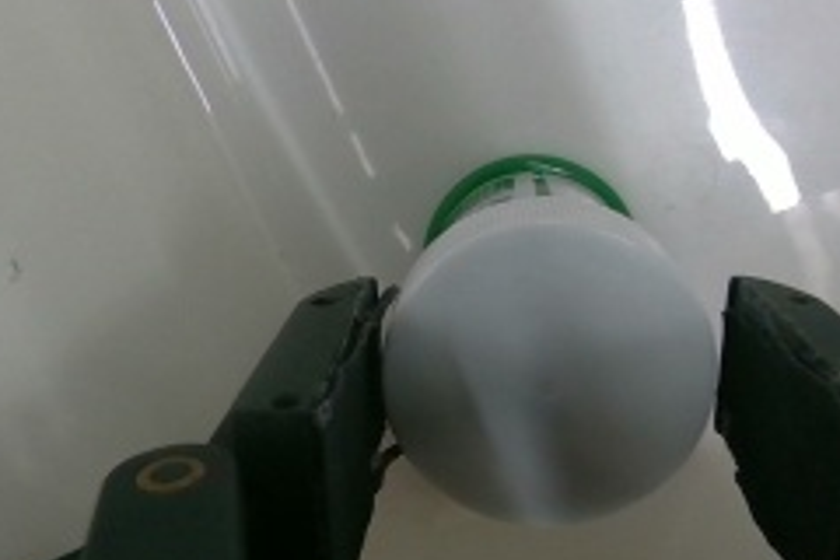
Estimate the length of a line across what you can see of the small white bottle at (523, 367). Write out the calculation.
True size ~ 3.7 cm
Edges: (421, 470), (654, 238)
Size in pixels = sqrt((654 - 421)**2 + (470 - 238)**2) = 329 px
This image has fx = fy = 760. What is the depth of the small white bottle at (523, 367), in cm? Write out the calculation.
Depth = focal length * true size / size in pixels = 760 * 3.7 / 329 = 8.5 cm
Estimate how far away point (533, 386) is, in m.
0.084
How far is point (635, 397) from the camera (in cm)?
8.5
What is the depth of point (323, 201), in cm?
14.1
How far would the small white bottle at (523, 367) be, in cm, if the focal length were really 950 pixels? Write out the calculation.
Depth = focal length * true size / size in pixels = 950 * 3.7 / 329 = 10.7 cm
